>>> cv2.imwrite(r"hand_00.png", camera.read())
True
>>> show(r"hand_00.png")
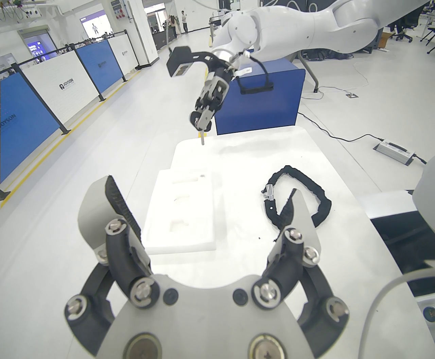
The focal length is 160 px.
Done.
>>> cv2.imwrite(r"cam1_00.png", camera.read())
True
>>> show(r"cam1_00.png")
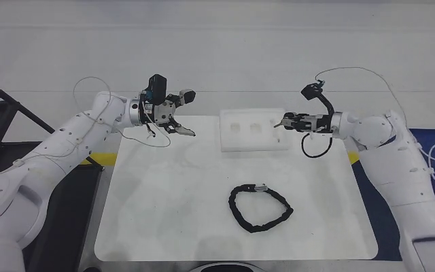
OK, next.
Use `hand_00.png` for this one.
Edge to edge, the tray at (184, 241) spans 0.20 metres.
